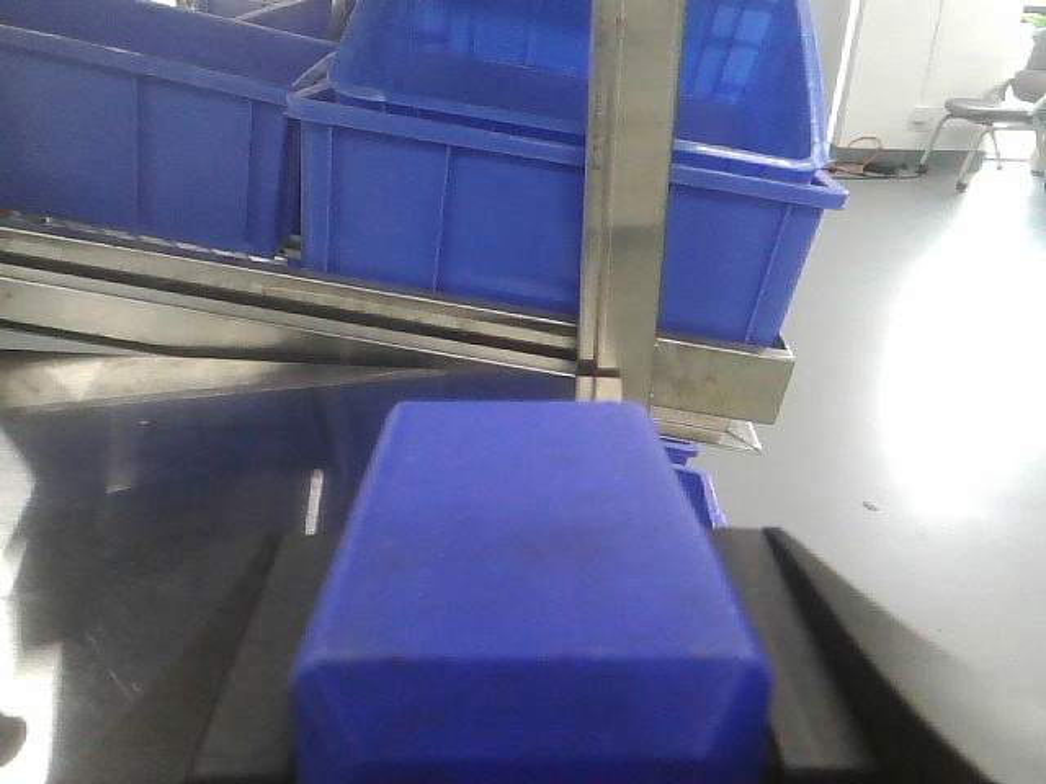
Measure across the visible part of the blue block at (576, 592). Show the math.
Actual size ≈ 3.8 cm
Edges: (324, 592), (733, 592)
Size in pixels = 733 − 324 = 409 px
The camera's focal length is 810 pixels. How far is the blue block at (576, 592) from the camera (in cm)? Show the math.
Depth = focal length × actual size ÷ size in pixels = 810 × 3.8 ÷ 409 = 7.5 cm
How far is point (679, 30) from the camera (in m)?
0.551
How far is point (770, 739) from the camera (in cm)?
7.4
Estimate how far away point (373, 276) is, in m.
0.734
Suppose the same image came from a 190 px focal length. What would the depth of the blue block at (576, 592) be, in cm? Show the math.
Depth = focal length × actual size ÷ size in pixels = 190 × 3.8 ÷ 409 = 1.8 cm
